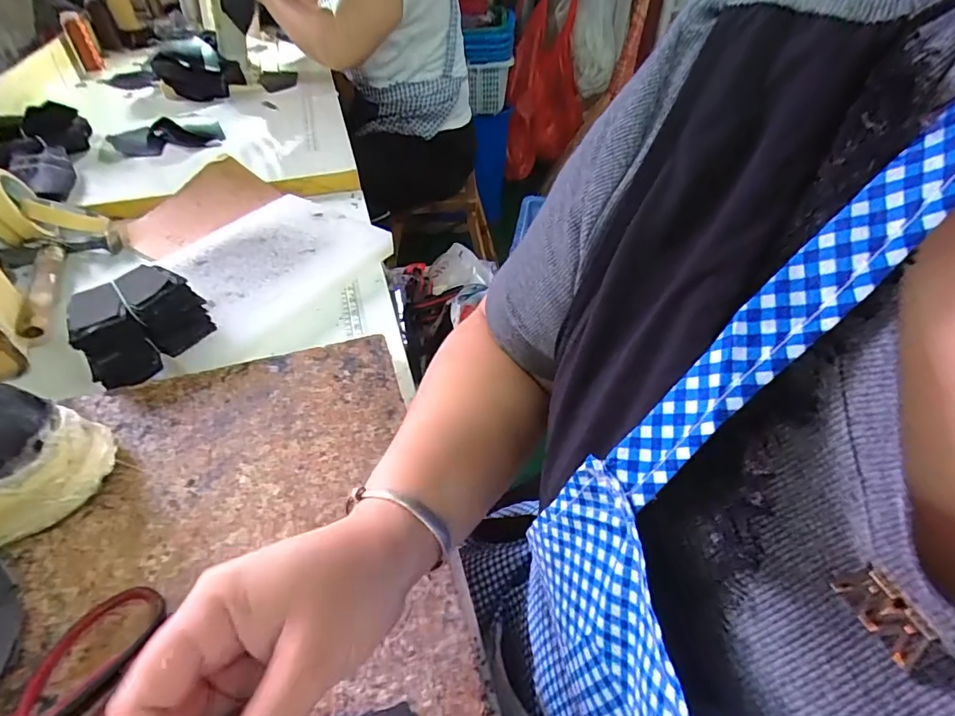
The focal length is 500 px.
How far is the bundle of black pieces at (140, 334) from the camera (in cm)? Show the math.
Edges: (75, 349), (200, 296)
True size: about 13.0 cm
Size in pixels = sqrt((200 - 75)^2 + (349 - 296)^2) = 136 px
Depth = focal length * true size / size in pixels = 500 * 13.0 / 136 = 47.8 cm
